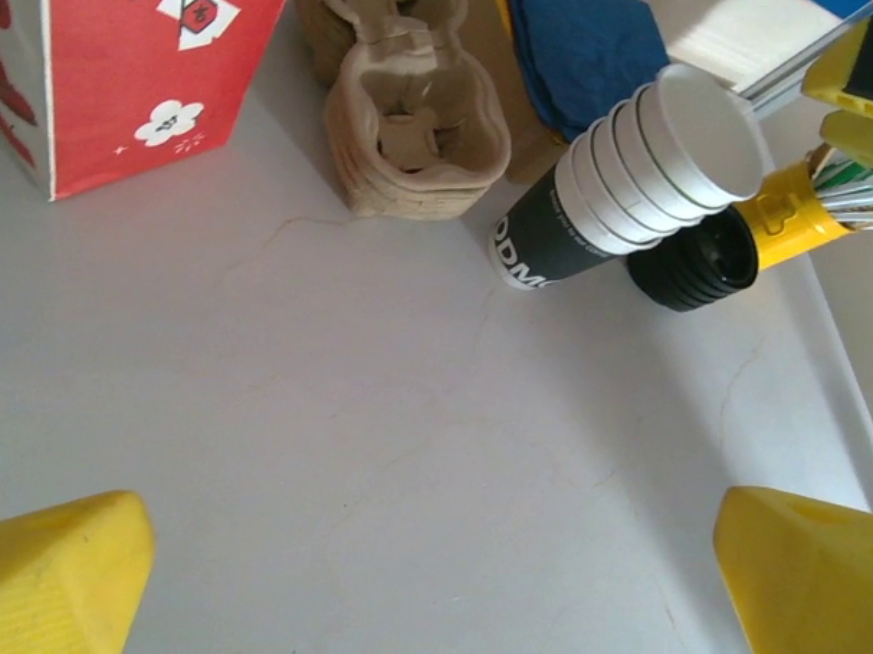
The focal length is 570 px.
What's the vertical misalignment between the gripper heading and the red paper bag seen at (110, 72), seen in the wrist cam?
up 6.0 cm
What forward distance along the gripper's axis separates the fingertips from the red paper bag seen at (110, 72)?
18.2 cm
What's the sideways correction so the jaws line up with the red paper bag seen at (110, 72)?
left 13.2 cm
